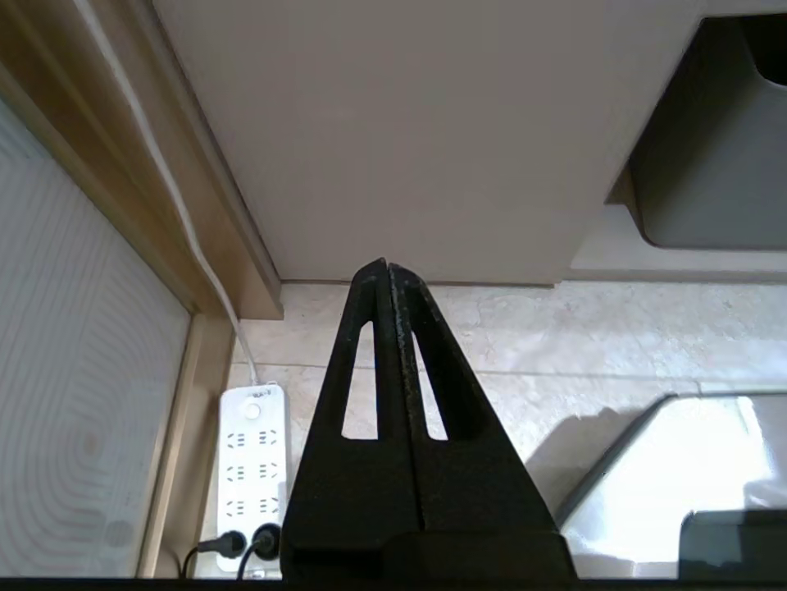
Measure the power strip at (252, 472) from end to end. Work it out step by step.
True size ≈ 19.4 cm
Opposite edges: (252, 536), (254, 386)
Apparent size = √((254 − 252)² + (536 − 386)²) = 150 px
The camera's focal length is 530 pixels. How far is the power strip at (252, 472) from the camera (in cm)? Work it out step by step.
Depth = focal length × true size ÷ apparent size = 530 × 19.4 ÷ 150 = 68.5 cm
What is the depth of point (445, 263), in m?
0.73
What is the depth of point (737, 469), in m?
0.45
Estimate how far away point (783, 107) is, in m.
0.48
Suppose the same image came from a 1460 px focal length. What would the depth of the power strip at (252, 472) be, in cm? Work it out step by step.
Depth = focal length × true size ÷ apparent size = 1460 × 19.4 ÷ 150 = 188.8 cm
